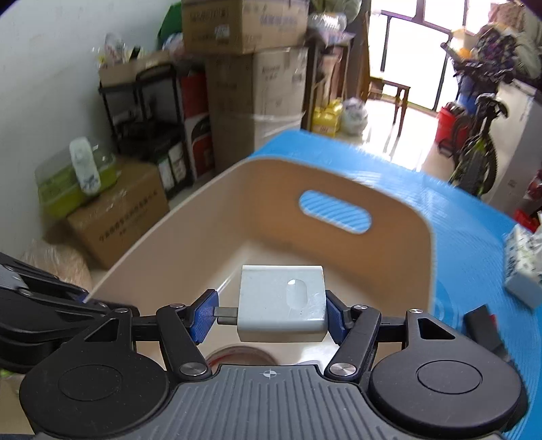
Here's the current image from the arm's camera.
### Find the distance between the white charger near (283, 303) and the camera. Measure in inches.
About 4.7 inches

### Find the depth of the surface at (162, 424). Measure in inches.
About 1.5 inches

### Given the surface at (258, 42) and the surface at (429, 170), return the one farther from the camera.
The surface at (429, 170)

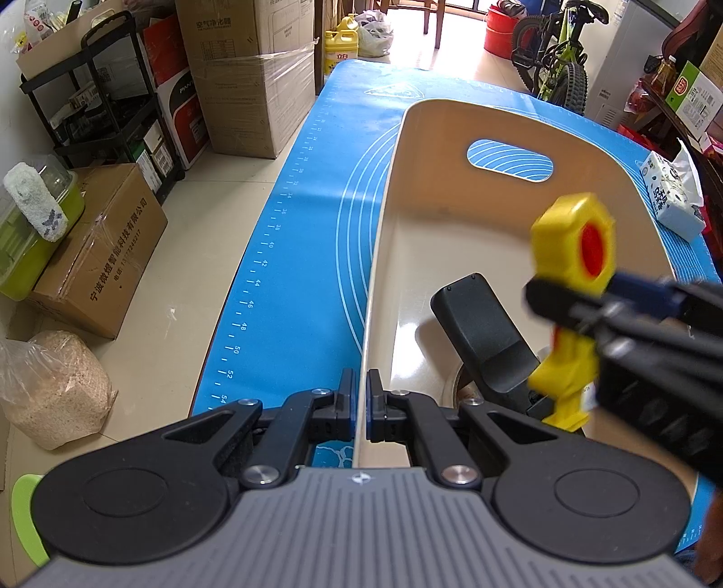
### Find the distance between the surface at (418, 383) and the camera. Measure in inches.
About 9.1 inches

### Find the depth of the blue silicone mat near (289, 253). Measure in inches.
About 11.2 inches

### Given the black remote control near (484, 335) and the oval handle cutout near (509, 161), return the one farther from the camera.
The oval handle cutout

